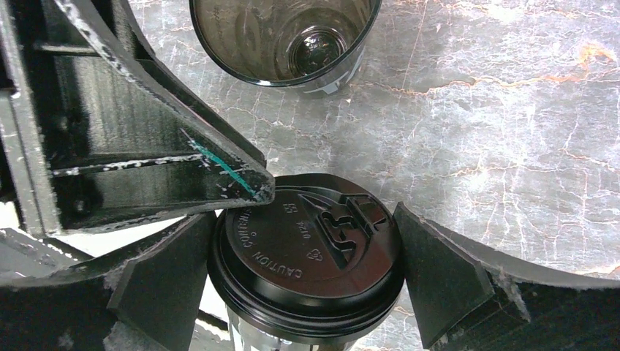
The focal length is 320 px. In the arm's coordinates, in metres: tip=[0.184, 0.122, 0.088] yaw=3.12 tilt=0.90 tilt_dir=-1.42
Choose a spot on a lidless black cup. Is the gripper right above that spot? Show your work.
Lidless black cup: pixel (285, 43)
Where the gripper would land: (305, 212)
Gap right in the picture ≈ -0.031 m
Gap up in the picture ≈ 0.113 m
Picture right, in the arm's axes = (cos(yaw), sin(yaw)) = (cos(3.12), sin(3.12)) = (-1.000, 0.022)
Picture up, in the arm's axes = (-sin(yaw), cos(yaw)) = (-0.022, -1.000)
Move = gap right * picture right + gap up * picture up = -0.031 * (-1.000, 0.022) + 0.113 * (-0.022, -1.000) = (0.029, -0.114) m
Goal = tip + move = (0.184, 0.122) + (0.029, -0.114) = (0.213, 0.008) m
Distance to move = sqrt(0.029^2 + (-0.114)^2) = 0.118 m
Lined up (within 0.02 m)? 0.118 >= 0.02, so no
